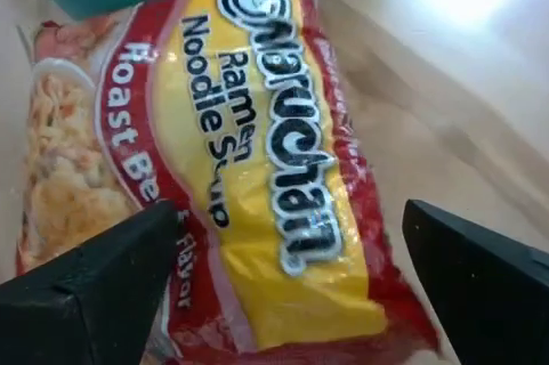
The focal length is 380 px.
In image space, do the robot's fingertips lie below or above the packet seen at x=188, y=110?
below
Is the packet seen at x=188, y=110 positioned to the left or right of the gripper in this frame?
left
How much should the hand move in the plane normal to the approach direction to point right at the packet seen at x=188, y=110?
left: 3.2 cm; up: 3.2 cm
